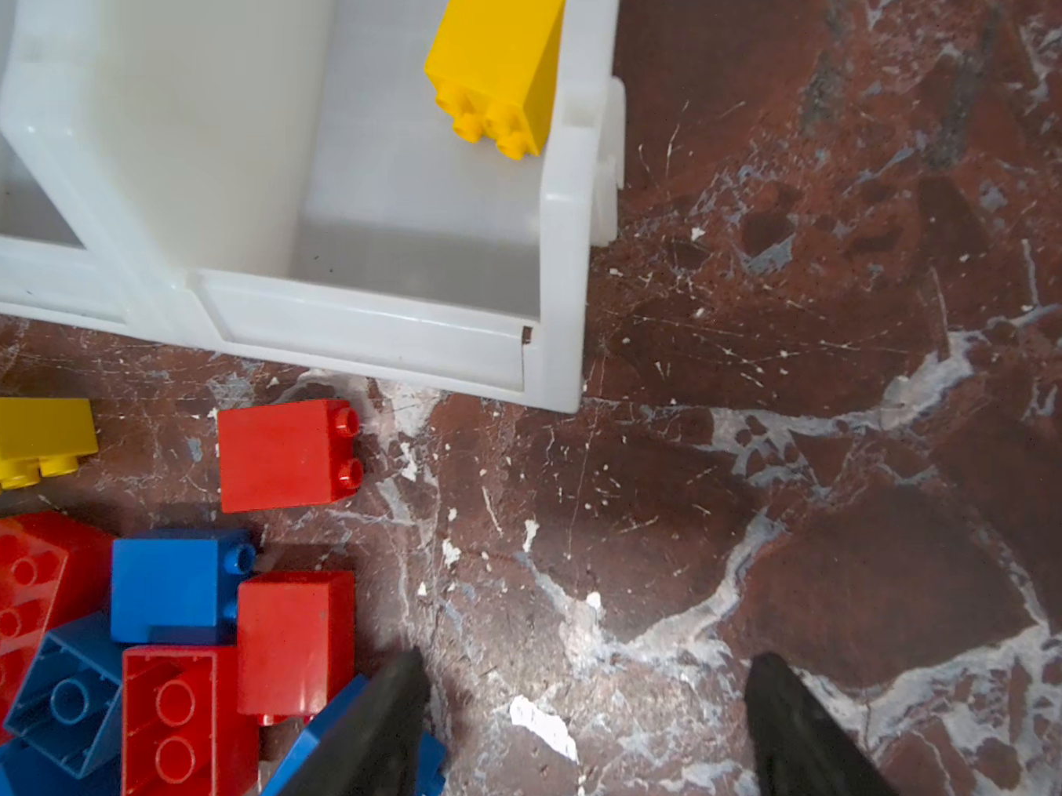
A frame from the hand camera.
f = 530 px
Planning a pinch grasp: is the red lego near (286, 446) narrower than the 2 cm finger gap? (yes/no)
no
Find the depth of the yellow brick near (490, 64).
15.2 cm
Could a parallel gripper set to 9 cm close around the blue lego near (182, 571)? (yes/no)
yes
